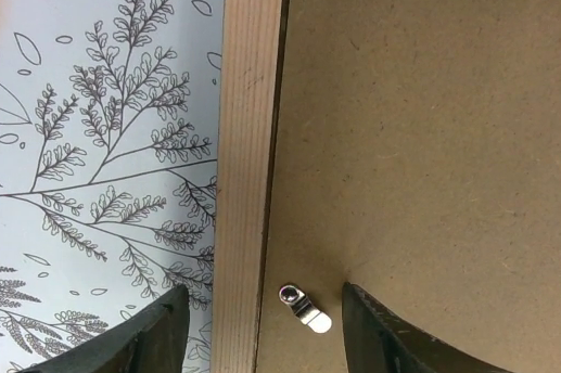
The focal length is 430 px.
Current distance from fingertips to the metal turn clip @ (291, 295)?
0.012 m
